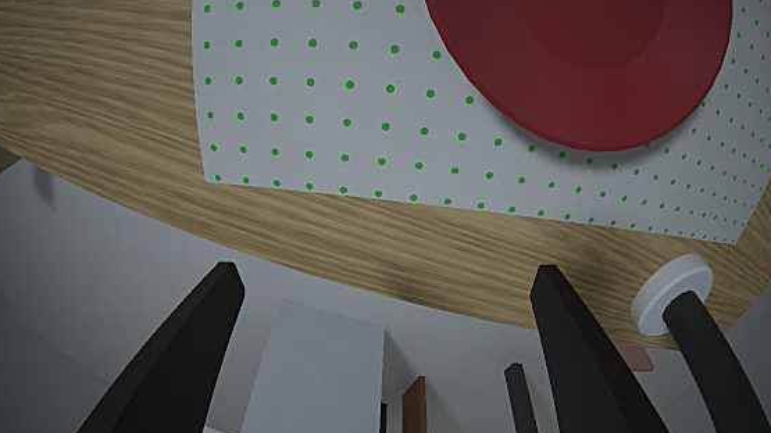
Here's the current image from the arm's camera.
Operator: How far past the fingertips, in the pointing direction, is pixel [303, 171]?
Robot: 8 cm
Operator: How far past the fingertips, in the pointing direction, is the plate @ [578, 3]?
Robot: 7 cm
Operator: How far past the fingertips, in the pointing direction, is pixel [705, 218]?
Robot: 8 cm
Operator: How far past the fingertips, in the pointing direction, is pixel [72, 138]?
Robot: 7 cm
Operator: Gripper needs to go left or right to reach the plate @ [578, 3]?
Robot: right
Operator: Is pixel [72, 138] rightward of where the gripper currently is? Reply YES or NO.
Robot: NO
